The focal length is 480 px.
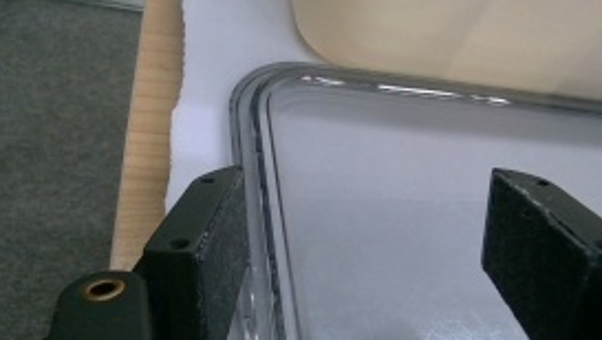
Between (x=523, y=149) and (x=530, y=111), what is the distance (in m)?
0.026

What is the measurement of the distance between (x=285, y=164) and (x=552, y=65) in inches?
4.83

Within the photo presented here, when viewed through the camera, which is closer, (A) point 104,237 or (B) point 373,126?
(B) point 373,126

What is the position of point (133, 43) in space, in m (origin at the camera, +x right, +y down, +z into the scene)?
(-0.403, -0.305, 1.182)

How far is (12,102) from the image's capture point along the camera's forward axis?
97.8 cm

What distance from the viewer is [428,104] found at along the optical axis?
183 mm

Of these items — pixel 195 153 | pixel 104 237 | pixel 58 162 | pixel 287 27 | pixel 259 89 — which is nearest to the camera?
pixel 195 153

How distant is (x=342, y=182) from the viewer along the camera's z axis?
146mm

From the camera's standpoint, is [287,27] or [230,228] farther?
[287,27]

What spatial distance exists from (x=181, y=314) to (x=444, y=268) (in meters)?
0.086

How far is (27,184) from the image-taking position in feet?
2.853

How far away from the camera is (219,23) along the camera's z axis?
187 mm

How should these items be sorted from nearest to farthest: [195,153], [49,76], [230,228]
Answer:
[230,228], [195,153], [49,76]

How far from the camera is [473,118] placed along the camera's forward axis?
185mm

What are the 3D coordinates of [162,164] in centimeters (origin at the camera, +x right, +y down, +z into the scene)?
(-4.7, -0.2, 16.4)

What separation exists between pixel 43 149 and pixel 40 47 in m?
0.302

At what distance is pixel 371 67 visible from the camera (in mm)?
182

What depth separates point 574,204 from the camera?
0.273ft

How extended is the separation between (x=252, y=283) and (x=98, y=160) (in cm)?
90.6

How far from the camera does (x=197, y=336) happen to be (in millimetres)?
72

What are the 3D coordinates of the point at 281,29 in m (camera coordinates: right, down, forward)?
(-0.008, -0.055, 0.193)

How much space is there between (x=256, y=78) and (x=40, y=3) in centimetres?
124.2

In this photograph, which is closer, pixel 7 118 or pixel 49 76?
pixel 7 118
